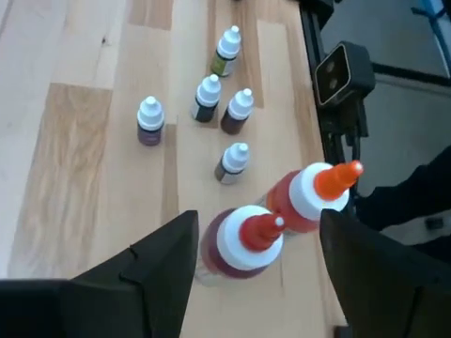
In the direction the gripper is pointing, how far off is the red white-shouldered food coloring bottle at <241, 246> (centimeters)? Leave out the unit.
1.3
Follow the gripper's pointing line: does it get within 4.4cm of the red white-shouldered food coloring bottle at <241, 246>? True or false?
True.
